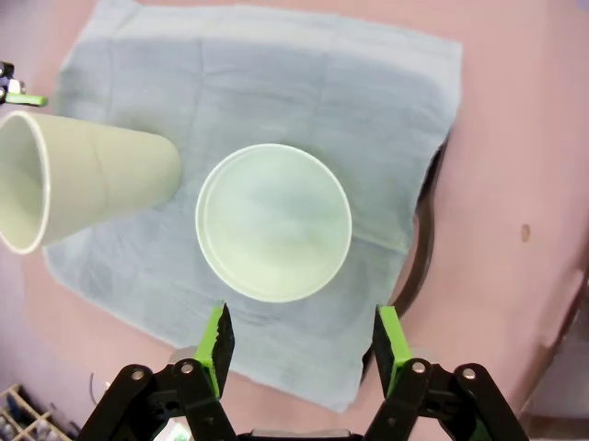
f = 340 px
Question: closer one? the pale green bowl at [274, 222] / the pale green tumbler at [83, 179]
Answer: The pale green tumbler.

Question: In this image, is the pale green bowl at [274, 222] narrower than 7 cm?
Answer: No.

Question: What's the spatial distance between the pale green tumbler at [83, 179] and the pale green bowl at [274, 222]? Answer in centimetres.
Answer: 15.1 cm.

